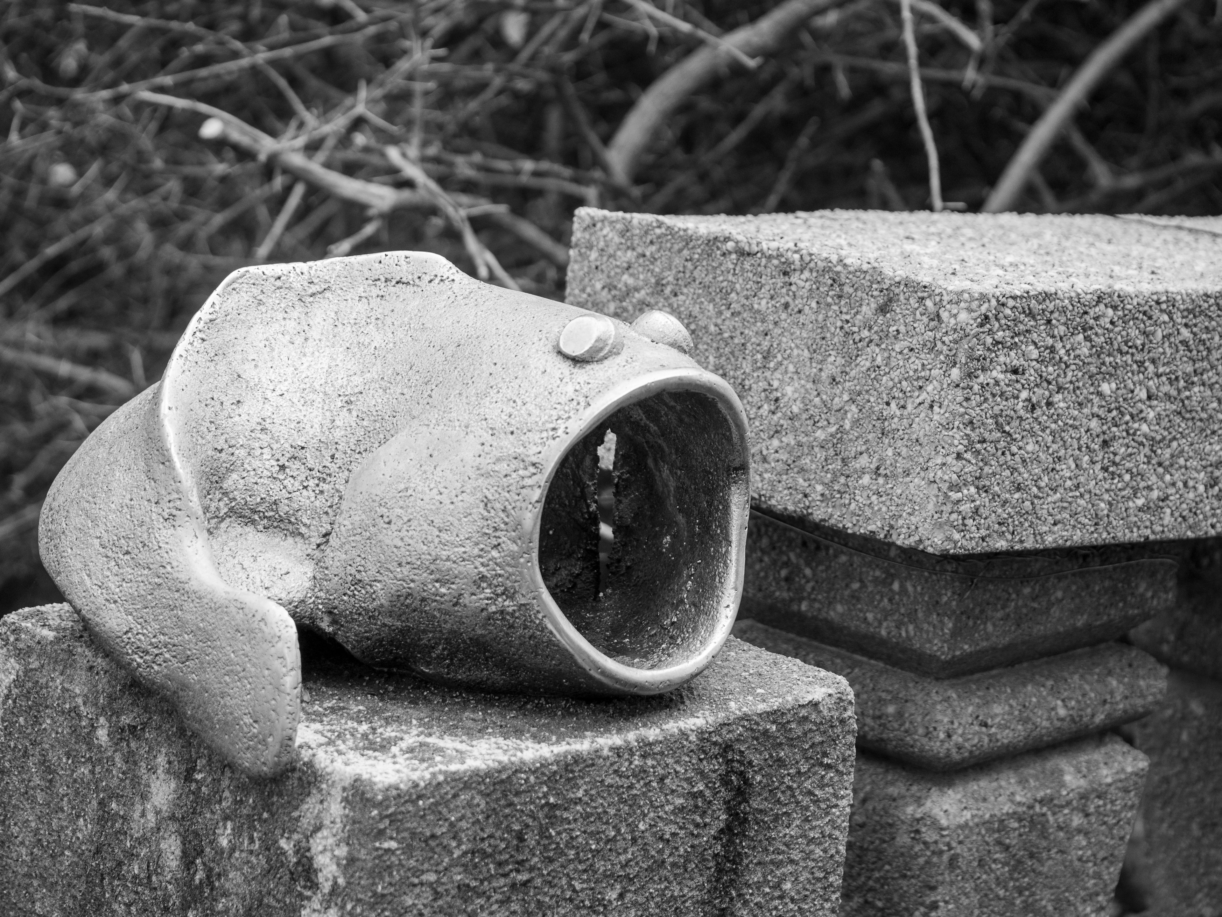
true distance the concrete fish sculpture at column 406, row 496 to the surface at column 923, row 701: 390 millimetres
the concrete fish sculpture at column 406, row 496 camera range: 1085 millimetres
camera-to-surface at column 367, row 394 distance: 1148 millimetres
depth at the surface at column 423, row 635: 1095 millimetres
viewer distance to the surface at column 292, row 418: 1144 millimetres
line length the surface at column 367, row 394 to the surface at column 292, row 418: 40 millimetres
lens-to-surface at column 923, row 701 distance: 1317 millimetres
